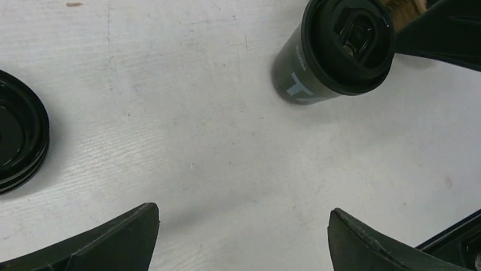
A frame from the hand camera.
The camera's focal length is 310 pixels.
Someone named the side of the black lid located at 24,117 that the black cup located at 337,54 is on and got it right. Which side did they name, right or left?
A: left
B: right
B
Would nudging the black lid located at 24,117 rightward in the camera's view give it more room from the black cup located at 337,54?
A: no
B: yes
A
